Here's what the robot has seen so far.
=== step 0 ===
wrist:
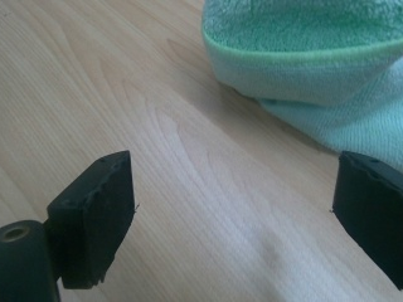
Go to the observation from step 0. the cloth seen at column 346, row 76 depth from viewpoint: 14 cm
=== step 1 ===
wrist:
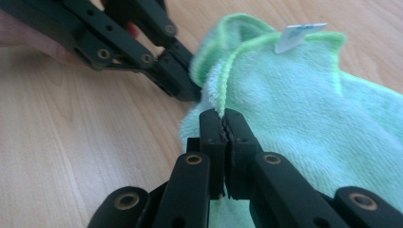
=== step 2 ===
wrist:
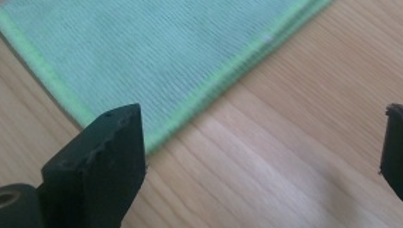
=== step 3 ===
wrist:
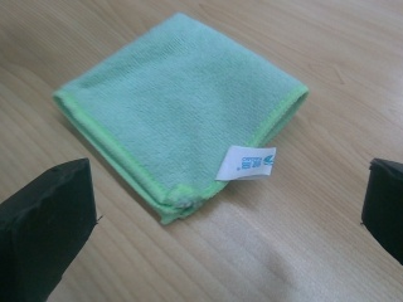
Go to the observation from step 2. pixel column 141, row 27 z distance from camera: 16 cm
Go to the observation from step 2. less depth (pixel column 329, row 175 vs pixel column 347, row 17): pixel column 329, row 175
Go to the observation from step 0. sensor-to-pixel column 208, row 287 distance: 15 cm
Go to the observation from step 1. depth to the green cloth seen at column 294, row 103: 13 cm
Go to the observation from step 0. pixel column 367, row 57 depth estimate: 13 cm
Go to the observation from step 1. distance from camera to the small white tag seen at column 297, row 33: 14 cm
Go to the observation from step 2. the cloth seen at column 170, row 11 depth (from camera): 16 cm
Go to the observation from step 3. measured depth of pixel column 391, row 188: 7 cm
